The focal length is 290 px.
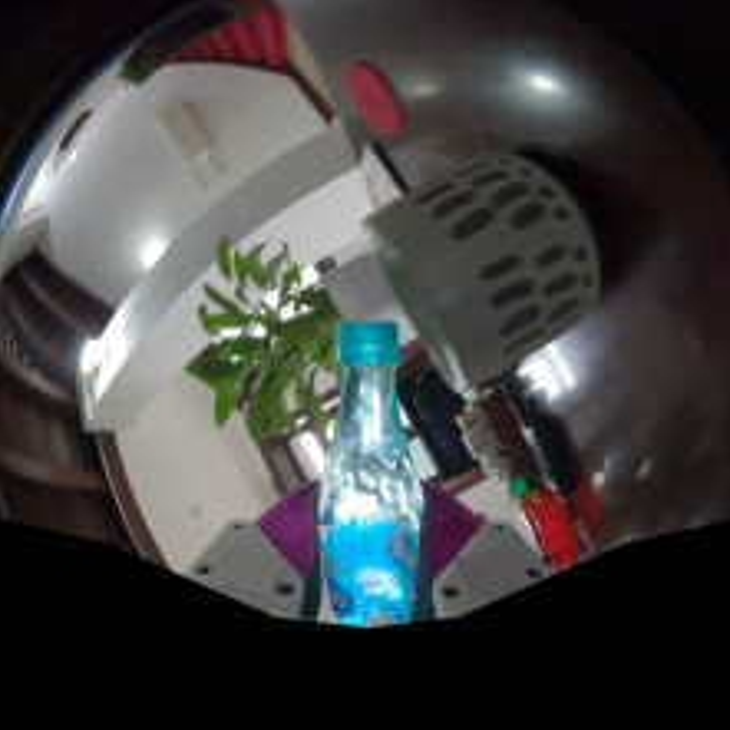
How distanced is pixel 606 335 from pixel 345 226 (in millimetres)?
1290

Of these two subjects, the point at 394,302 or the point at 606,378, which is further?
the point at 394,302

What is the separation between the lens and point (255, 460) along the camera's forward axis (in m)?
3.56

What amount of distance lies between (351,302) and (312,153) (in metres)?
0.99

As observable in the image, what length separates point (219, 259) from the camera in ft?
1.83

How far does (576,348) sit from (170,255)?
1584 millimetres

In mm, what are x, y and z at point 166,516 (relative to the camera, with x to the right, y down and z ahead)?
(-1797, 1370, 1842)

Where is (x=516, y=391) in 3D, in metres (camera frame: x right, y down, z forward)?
(0.198, 0.034, 0.338)

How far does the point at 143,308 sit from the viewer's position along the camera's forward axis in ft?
3.72

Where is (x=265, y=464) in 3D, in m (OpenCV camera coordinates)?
(-1.322, 1.317, 3.532)

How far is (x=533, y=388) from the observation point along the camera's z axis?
0.29 m

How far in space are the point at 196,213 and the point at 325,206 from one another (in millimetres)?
2481

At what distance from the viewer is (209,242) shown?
1.05 m

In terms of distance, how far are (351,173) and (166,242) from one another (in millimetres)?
2897

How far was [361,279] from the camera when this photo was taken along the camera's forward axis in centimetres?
52.6

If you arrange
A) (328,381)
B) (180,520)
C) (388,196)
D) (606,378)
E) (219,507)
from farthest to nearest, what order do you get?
(328,381), (219,507), (180,520), (388,196), (606,378)

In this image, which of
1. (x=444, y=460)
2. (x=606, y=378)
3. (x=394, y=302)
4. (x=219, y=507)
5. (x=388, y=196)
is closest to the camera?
(x=606, y=378)

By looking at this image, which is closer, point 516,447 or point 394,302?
point 516,447

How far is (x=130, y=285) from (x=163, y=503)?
2747mm

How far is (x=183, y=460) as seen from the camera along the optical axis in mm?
2500

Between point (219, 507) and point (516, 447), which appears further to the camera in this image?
point (219, 507)

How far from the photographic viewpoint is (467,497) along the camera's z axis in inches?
116.61

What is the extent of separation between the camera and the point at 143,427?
2.15 meters
